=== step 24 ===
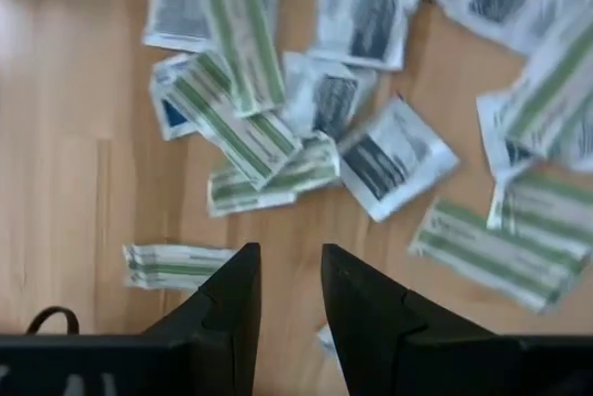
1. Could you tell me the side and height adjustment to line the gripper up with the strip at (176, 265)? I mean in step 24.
Left 0.068 meters, then down 0.070 meters
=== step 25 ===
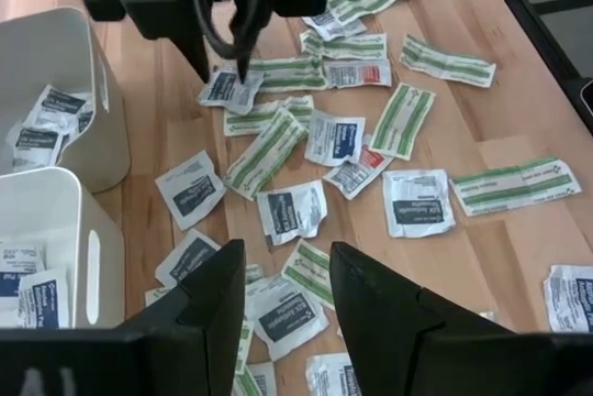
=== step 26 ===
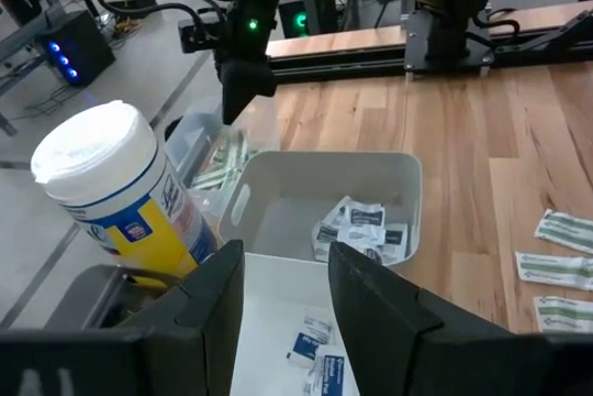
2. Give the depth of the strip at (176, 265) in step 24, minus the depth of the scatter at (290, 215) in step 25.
-0.040 meters
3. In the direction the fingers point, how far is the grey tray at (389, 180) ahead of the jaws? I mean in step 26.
0.287 meters
